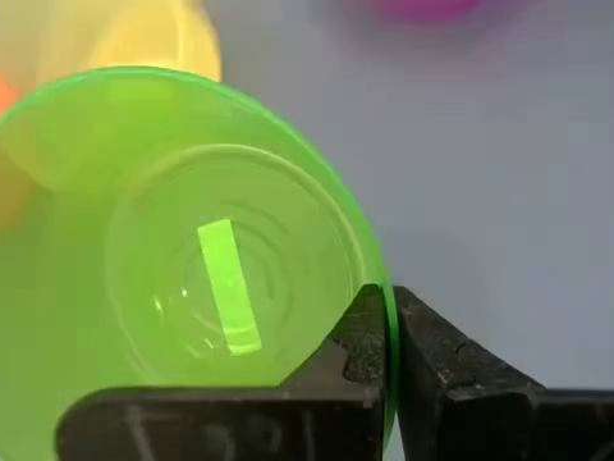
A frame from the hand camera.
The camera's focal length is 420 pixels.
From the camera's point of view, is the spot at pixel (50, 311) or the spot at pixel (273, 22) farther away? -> the spot at pixel (273, 22)
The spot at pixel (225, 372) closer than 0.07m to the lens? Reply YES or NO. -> NO
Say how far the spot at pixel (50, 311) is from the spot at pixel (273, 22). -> 0.153m
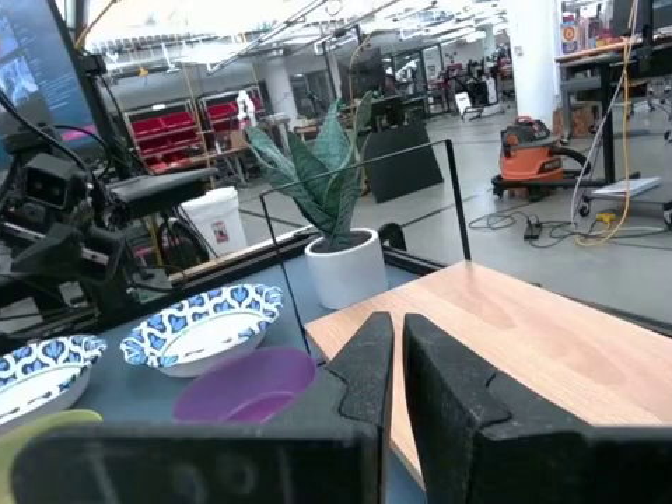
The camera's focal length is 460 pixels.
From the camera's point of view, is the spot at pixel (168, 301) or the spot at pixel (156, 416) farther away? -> the spot at pixel (168, 301)
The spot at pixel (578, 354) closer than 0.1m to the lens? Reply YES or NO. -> NO
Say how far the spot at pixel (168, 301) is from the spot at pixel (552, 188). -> 2.556m
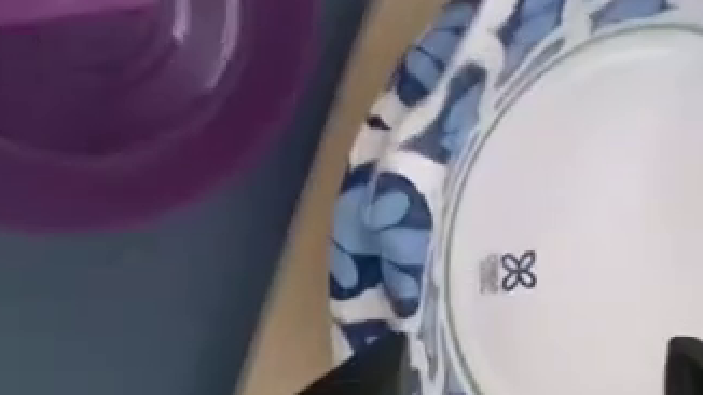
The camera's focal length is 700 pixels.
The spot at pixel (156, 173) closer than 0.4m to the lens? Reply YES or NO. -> YES
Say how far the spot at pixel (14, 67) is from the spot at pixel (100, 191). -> 0.037m
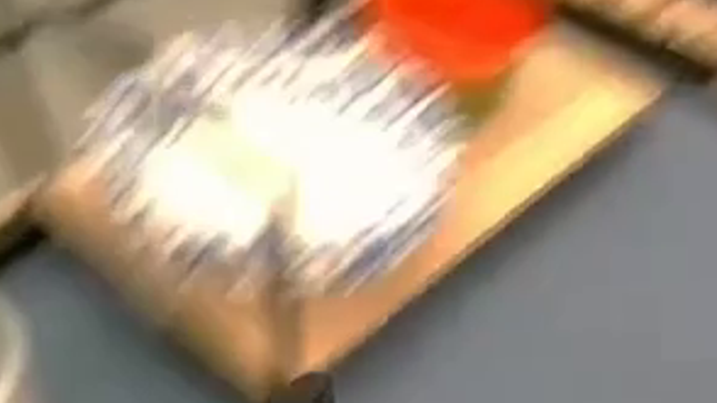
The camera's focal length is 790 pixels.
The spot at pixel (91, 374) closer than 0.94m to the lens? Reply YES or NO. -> YES
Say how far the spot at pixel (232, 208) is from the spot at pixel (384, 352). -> 0.131m
